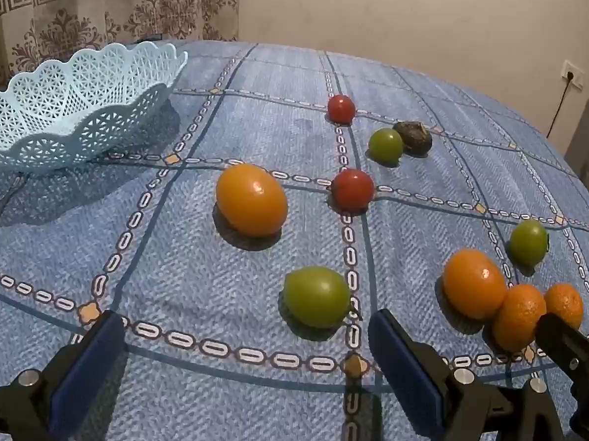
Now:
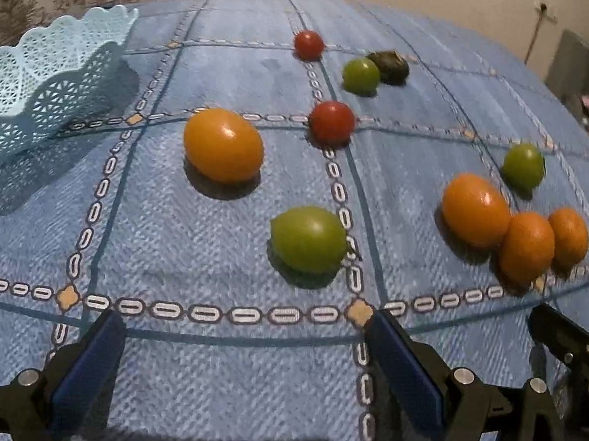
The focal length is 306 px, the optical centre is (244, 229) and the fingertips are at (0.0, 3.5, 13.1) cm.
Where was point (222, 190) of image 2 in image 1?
[245, 241]
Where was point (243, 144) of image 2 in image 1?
[269, 202]
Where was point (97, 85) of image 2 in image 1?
[141, 120]
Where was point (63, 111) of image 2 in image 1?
[107, 140]
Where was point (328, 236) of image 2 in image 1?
[334, 295]
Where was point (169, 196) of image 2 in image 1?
[196, 238]
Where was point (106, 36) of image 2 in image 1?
[153, 73]
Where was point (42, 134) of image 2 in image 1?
[84, 157]
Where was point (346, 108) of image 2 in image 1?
[368, 177]
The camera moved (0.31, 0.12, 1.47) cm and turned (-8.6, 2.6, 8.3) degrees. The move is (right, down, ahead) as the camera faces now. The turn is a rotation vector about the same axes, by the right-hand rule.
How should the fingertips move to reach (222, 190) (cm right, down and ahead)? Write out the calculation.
Same point in image 1: (245, 241)
Lens distortion: small
Without the rotation = (245, 241) rotated by (8.6, -2.6, -8.3) degrees = (229, 196)
Parallax in x = 229 − 222 = 7 px, too small to triangulate
Depth by eye ≈ 15.1 cm
Right of the camera = (x − centre x) × depth ÷ focal length = (222 − 244) × 15.1 ÷ 306 = -1.1 cm
Down from the camera = (y − centre y) × depth ÷ focal length = (190 − 229) × 15.1 ÷ 306 = -1.9 cm
Offset = (right, down, depth) − fingertips = (-1.1, -1.9, 15.1) − (0.0, 3.5, 13.1) = (-1.1, -5.4, 2.0) cm
Between the fingers? no
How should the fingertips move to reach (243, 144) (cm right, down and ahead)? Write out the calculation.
Same point in image 1: (269, 202)
Lens distortion: small
Without the rotation = (269, 202) rotated by (8.6, -2.6, -8.3) degrees = (248, 153)
Parallax in y = 153 − 144 = 9 px, too small to triangulate
Depth by eye ≈ 13.6 cm
Right of the camera = (x − centre x) × depth ÷ focal length = (243 − 244) × 13.6 ÷ 306 = 0.0 cm
Down from the camera = (y − centre y) × depth ÷ focal length = (144 − 229) × 13.6 ÷ 306 = -3.8 cm
Offset = (right, down, depth) − fingertips = (0.0, -3.8, 13.6) − (0.0, 3.5, 13.1) = (0.0, -7.3, 0.5) cm
Between the fingers? no
